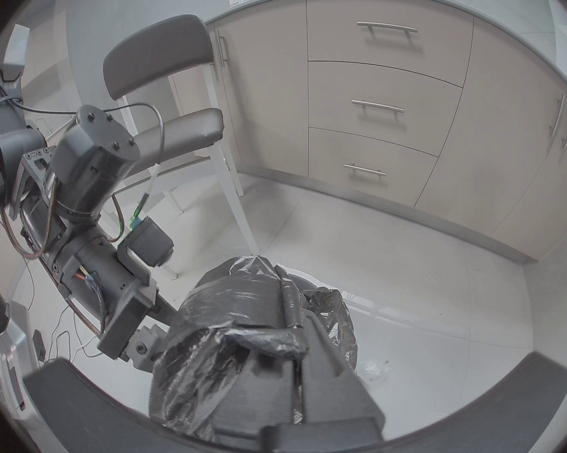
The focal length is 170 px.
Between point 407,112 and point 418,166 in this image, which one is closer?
point 407,112

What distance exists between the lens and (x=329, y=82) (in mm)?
398

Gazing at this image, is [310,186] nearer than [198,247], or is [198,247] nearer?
[198,247]

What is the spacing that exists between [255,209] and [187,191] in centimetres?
48.0

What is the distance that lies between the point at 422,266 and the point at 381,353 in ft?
1.137

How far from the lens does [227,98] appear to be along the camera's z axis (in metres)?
0.602

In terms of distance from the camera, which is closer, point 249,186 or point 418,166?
point 418,166

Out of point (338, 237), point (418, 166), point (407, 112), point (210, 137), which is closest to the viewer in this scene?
point (210, 137)

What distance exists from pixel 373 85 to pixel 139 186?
0.623m

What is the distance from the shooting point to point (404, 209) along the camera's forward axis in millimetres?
622

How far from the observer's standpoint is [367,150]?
497mm

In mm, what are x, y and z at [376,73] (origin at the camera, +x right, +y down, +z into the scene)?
(240, -408, 316)

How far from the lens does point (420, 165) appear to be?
42.7cm

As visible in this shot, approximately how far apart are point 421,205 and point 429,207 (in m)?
0.035

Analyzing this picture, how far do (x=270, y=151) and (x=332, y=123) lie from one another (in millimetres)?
308

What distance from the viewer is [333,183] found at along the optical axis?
66.8 cm

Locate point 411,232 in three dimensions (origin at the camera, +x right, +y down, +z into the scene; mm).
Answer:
(534, 26, 604)

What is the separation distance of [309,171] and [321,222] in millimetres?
220

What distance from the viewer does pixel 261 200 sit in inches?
31.91

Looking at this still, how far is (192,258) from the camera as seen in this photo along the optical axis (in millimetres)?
621

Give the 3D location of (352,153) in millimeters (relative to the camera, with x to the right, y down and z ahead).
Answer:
(236, -253, 532)

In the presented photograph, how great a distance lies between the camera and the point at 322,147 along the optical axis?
1.895 ft

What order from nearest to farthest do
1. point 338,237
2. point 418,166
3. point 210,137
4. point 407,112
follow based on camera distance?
point 210,137 → point 407,112 → point 418,166 → point 338,237
